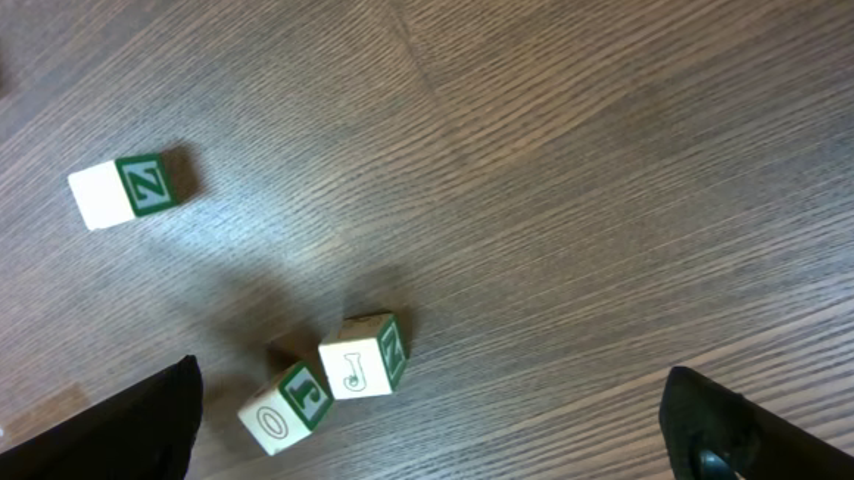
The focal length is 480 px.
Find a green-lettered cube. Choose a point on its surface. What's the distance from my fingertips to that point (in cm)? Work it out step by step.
Where the fingertips would meet: at (430, 388), depth ~ 9.5 cm
Green-lettered cube: at (122, 192), depth ~ 22.6 cm
Forward = object depth - fingertip depth = 22.6 - 9.5 = 13.1 cm
Right of the fingertips ~ -14.7 cm
Down from the fingertips ~ -4.5 cm
Total distance = sqrt(forward**2 + right**2 + down**2) = sqrt(13.1**2 + (-14.7)**2 + (-4.5)**2) = 20.2 cm
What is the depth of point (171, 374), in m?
0.085
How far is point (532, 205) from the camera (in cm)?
21.8
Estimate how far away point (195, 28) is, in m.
0.235
